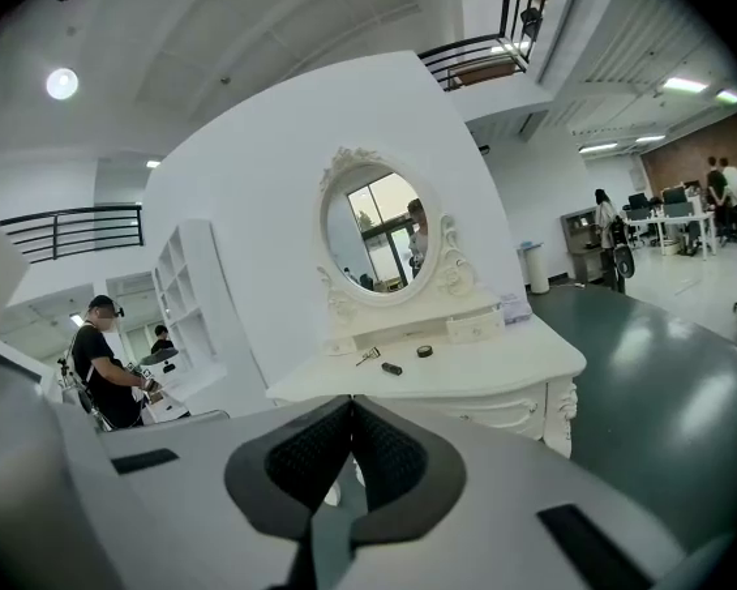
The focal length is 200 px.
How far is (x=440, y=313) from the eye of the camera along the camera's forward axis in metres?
0.656

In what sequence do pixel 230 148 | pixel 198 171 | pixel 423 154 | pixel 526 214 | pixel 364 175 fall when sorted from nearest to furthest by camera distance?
pixel 423 154 < pixel 364 175 < pixel 230 148 < pixel 198 171 < pixel 526 214

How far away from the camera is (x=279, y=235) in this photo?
3.253 feet

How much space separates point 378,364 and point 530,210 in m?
3.363

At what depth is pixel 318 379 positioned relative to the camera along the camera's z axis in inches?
26.22

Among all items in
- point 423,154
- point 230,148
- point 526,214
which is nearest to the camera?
point 423,154

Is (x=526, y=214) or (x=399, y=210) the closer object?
(x=399, y=210)

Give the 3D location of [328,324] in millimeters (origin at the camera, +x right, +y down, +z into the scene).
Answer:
(-208, 152, 993)

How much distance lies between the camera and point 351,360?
0.737m

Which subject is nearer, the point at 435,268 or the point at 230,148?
the point at 435,268

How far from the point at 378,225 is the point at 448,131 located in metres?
0.482

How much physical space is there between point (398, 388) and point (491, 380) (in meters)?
0.223

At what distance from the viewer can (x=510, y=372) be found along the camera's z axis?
0.370 meters

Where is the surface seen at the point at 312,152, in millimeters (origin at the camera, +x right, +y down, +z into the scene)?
(-262, -698, 816)

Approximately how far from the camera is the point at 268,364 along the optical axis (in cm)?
128.6

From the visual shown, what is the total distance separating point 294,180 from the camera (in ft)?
2.907

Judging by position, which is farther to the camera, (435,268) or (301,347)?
(301,347)

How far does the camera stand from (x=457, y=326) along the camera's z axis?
0.577 meters

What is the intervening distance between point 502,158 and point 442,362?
348.9 cm

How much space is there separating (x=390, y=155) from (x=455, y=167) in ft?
0.846

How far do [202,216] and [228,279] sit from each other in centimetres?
62.4

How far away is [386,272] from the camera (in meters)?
0.844

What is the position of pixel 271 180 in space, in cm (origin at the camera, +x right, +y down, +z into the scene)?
(-52.6, -64.0, 93.5)
